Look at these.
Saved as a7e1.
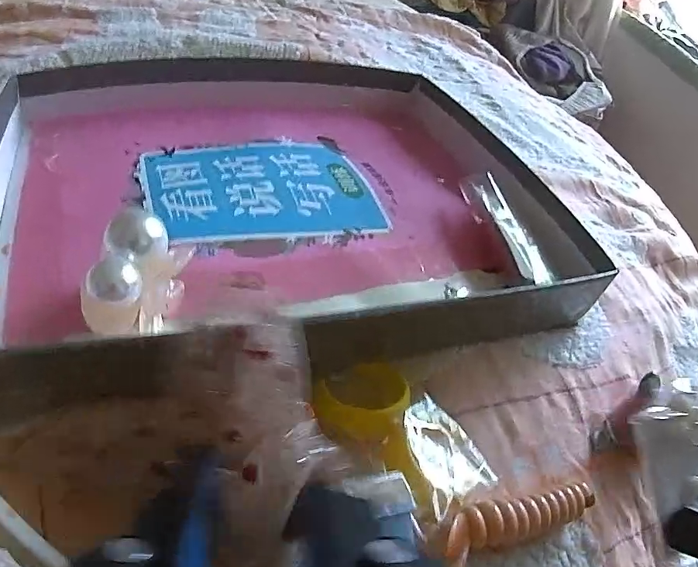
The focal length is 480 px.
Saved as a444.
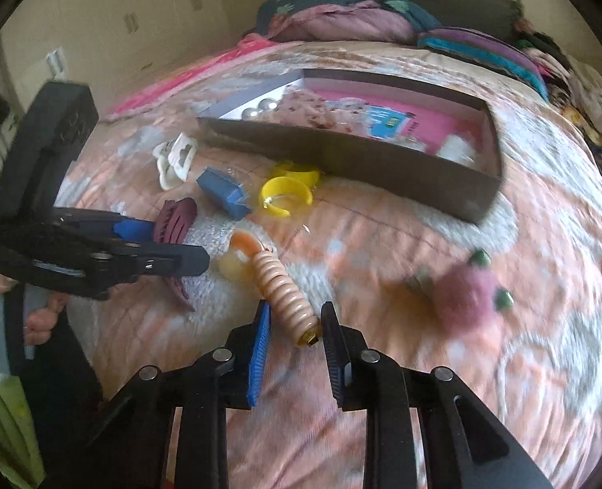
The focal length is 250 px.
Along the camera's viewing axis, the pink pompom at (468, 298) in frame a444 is 3.6 inches out.
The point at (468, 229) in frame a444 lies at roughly 5.5 inches from the camera.
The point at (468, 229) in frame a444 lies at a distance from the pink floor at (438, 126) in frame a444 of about 6.4 inches.
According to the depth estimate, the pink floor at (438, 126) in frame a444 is 9.1 inches from the camera.
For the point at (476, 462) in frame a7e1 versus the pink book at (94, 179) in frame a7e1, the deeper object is the pink book at (94, 179) in frame a7e1.
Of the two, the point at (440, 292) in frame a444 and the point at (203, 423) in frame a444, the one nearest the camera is the point at (203, 423) in frame a444.
